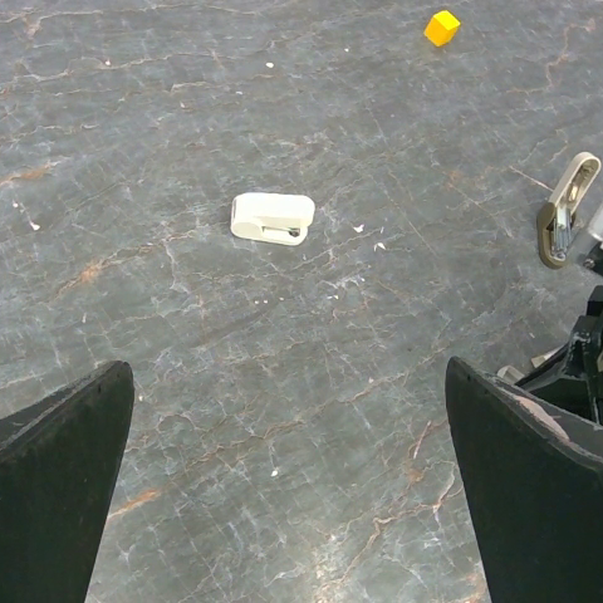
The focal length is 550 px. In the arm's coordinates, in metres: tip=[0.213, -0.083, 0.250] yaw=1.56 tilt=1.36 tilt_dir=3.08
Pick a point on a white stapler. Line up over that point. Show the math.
White stapler: at (271, 216)
Spot straight below the gripper: (203, 495)
Gap right in the image ≈ 0.036 m
Gap up in the image ≈ 0.208 m
Image right, in the arm's axes = (cos(yaw), sin(yaw)) = (cos(1.56), sin(1.56)) = (0.011, 1.000)
Image up, in the arm's axes = (-sin(yaw), cos(yaw)) = (-1.000, 0.011)
Move = gap right × image right + gap up × image up = 0.036 × (0.011, 1.000) + 0.208 × (-1.000, 0.011) = (-0.208, 0.038) m
Target = tip + move = (0.213, -0.083) + (-0.208, 0.038) = (0.005, -0.045) m
Distance to move = √((-0.208)² + 0.038²) = 0.211 m
Lined up before the move (within 0.02 m)? 0.211 ≥ 0.02, so no
